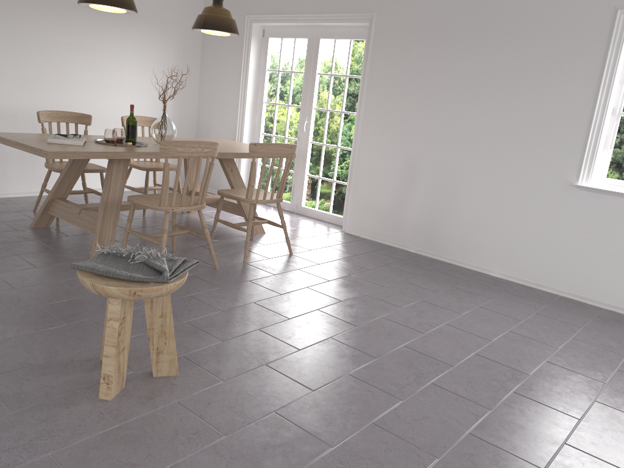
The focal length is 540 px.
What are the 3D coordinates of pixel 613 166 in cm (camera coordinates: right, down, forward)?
(225, -50, 403)

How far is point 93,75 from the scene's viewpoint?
5622 millimetres

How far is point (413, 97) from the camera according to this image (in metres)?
4.80

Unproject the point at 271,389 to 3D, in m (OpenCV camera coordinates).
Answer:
(-0.18, 0.67, 2.34)

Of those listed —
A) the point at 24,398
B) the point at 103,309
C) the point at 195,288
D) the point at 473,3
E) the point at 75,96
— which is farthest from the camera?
the point at 75,96

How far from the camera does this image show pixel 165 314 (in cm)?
228

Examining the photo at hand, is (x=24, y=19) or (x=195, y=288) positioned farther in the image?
(x=24, y=19)

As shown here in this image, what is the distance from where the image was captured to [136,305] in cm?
306

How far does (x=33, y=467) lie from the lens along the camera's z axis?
1.72 meters

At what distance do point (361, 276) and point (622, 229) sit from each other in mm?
1888

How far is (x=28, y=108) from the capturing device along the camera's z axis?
17.1 ft

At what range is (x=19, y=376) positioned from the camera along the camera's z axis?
87.3 inches

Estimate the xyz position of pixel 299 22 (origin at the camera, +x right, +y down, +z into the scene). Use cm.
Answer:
(-13, -218, 558)

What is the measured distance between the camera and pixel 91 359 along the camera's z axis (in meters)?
2.41

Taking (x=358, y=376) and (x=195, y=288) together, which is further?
(x=195, y=288)

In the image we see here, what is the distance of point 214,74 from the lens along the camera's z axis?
21.2ft

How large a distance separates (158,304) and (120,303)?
196 millimetres

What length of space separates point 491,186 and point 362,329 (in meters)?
2.03

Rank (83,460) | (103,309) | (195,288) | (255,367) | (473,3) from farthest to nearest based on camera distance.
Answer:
1. (473,3)
2. (195,288)
3. (103,309)
4. (255,367)
5. (83,460)

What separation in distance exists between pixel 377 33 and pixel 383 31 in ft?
0.22

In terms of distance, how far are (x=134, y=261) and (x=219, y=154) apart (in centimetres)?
222

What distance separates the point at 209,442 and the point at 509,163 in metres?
3.34

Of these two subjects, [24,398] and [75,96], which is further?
[75,96]
